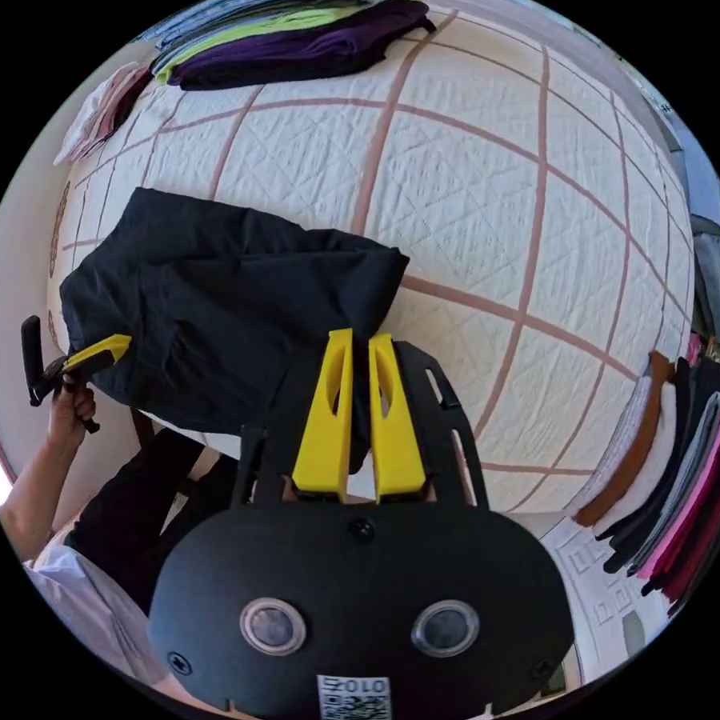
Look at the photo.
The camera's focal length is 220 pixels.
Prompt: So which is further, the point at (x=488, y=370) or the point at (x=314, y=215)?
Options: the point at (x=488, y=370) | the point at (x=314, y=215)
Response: the point at (x=488, y=370)

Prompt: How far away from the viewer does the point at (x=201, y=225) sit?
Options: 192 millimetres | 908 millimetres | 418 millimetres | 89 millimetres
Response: 192 millimetres

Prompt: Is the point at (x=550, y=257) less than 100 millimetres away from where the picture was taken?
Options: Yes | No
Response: No

